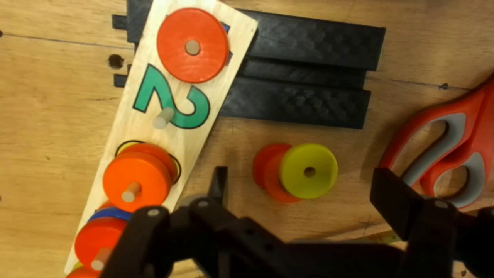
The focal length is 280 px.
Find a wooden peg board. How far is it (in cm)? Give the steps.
Location: (189, 140)
Opposite edges: (112, 127), (198, 156)
Size in pixels = sqrt((198 - 112)**2 + (156 - 127)**2) = 91 px
Actual size ~ 5.2 cm
Distance from the camera = focal length * actual size / size in pixels = 280 * 5.2 / 91 = 16.0 cm
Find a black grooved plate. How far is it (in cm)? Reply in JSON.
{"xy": [316, 44], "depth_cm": 17.0}
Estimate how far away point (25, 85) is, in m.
0.18
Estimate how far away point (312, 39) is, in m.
0.17
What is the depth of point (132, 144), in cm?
16.9
